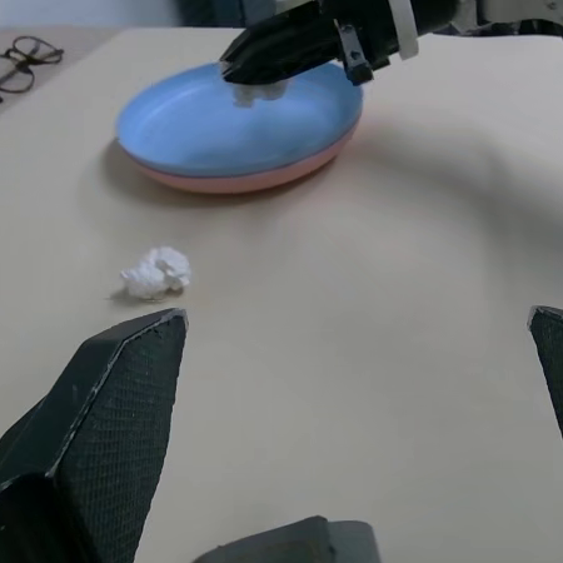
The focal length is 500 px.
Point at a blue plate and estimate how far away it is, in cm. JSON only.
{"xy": [183, 126], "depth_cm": 41.3}
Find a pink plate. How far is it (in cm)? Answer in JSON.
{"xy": [230, 185], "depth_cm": 32.8}
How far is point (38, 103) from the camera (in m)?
0.501
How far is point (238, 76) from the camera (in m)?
0.310
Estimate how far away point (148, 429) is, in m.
0.079
